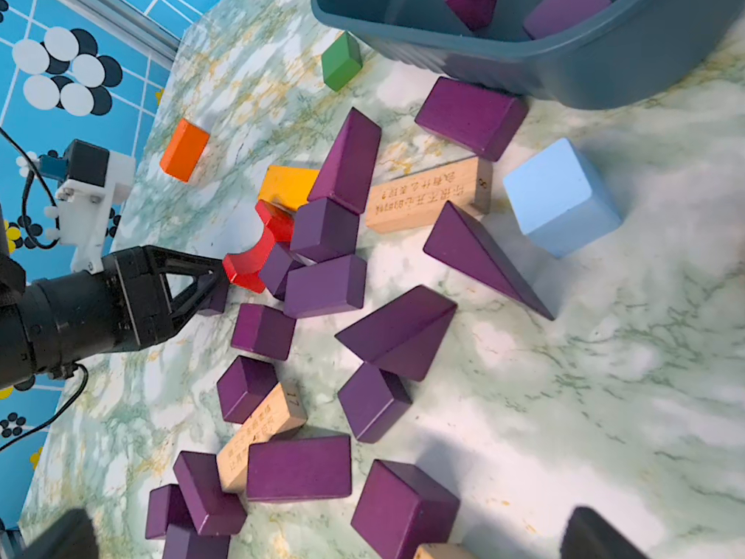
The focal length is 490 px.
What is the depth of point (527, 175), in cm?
20.4
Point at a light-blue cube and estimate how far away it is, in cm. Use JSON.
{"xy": [565, 210], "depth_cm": 18.8}
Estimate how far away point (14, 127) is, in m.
0.693
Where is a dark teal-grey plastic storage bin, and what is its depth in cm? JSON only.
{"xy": [609, 63], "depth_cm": 18.0}
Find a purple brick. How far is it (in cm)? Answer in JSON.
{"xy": [408, 508], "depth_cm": 19.6}
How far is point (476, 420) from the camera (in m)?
0.218
